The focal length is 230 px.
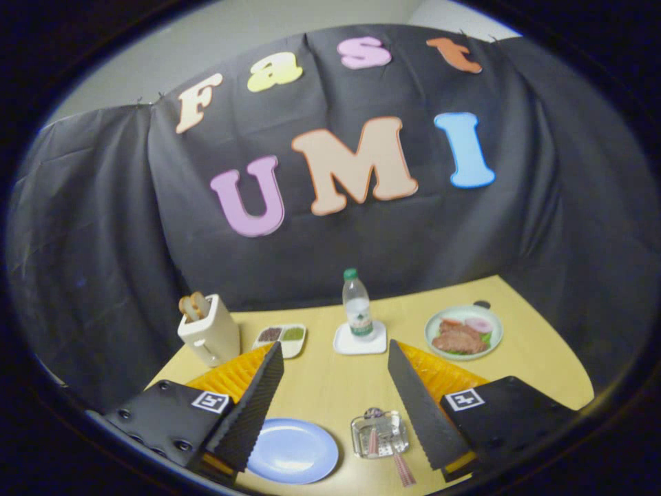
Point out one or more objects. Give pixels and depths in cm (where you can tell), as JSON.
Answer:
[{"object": "round blue plate", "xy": [291, 452]}, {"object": "white toaster", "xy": [209, 328], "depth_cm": 48.2}, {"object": "water bottle", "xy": [357, 306]}, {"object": "small wire cutlery holder", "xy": [379, 433]}, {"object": "two-part sauce dish", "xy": [281, 337]}, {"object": "table", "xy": [322, 390], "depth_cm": 39.8}]

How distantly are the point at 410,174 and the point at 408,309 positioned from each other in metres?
0.481

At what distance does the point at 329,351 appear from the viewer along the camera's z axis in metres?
0.527

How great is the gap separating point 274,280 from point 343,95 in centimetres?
80.1

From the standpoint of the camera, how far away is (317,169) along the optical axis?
68.0cm

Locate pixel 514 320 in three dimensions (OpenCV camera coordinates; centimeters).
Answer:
(50.4, 22.3, 43.3)

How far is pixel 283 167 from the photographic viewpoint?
691 millimetres

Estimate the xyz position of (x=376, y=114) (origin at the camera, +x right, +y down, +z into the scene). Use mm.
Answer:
(139, -489, 589)

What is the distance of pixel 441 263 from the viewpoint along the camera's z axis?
0.718m

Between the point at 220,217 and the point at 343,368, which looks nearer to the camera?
the point at 343,368

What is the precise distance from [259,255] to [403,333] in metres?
0.581

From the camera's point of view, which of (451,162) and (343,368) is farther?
(451,162)

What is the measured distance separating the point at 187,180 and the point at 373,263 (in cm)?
82.5

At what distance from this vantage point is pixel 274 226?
76.6cm

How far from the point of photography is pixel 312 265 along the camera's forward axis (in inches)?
31.30

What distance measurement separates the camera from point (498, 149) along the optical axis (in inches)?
21.25

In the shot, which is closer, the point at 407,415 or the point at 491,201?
the point at 407,415

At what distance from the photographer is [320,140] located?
64.5cm
